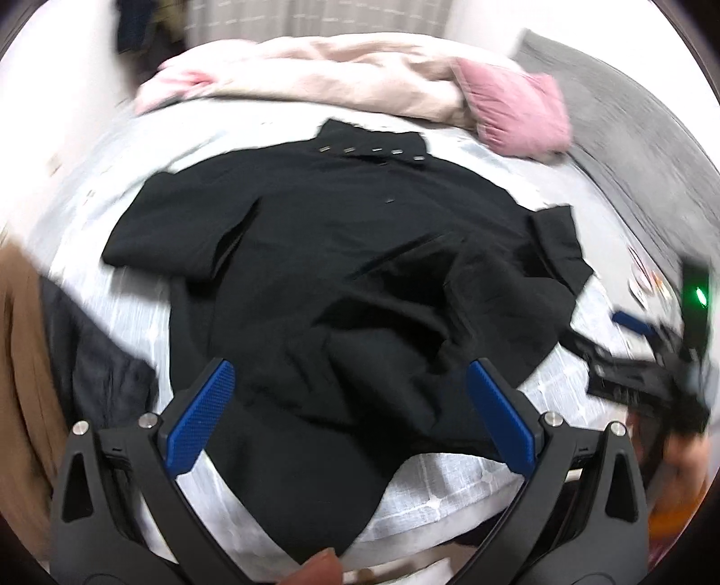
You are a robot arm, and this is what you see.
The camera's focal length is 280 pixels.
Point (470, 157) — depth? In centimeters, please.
63.8 centimeters

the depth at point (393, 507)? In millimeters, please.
193 millimeters

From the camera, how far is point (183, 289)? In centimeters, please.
23.8 centimeters

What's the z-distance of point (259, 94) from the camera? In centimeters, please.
63.5 centimeters

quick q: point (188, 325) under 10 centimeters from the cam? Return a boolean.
false

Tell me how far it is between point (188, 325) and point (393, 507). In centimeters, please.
25.2 centimeters

